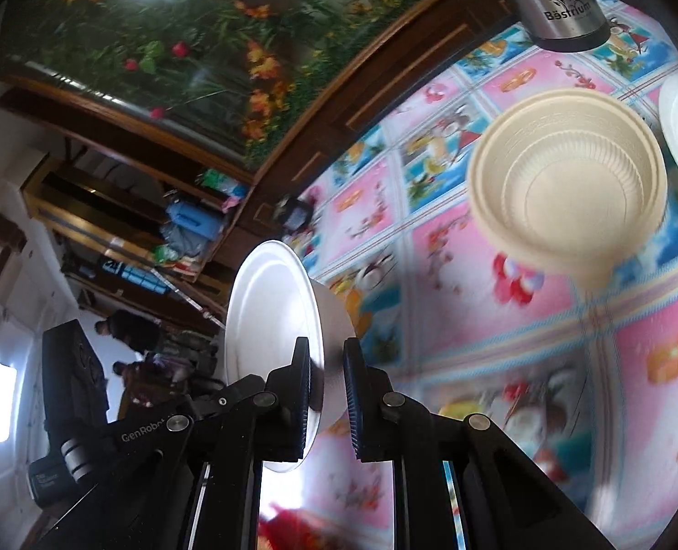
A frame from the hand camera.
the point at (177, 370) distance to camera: 2710 mm
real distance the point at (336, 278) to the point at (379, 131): 249 mm
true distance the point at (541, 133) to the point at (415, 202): 155 mm
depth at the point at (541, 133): 156 mm
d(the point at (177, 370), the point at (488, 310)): 3369 mm
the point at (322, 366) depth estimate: 97 mm
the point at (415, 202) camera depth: 286 mm
